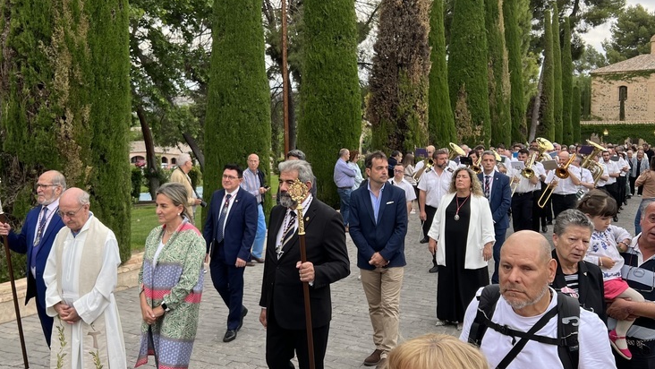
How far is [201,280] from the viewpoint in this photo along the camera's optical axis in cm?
503

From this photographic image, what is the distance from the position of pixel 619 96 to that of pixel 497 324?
226ft

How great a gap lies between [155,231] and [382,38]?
1621 centimetres

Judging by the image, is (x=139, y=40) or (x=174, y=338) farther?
(x=139, y=40)

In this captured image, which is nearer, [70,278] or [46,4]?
[70,278]

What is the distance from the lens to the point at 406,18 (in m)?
19.9

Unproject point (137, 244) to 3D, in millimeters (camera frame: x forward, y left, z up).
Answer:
(13803, 4226, -1344)

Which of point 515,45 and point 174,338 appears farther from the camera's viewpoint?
point 515,45

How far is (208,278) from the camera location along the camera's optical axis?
1101 centimetres

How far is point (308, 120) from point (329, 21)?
8.99ft

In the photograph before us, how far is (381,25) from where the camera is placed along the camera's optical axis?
66.6 feet

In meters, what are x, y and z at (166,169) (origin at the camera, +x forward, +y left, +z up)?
(39.04, 10.09, 0.93)

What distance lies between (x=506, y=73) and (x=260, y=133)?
22.9 m

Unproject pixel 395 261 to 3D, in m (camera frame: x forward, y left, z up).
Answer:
(6.62, -0.70, -0.79)

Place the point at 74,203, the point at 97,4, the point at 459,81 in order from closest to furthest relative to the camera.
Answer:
the point at 74,203 < the point at 97,4 < the point at 459,81

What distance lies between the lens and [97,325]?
4.77 m

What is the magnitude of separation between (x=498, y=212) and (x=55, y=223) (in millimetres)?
6762

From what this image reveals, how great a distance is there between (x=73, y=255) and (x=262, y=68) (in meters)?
10.6

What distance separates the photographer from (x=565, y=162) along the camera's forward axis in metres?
13.3

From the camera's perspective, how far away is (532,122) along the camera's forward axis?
139 ft

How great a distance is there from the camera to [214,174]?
14304 mm

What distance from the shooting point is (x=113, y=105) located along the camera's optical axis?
382 inches

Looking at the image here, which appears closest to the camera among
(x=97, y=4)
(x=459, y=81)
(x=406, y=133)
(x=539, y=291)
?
(x=539, y=291)
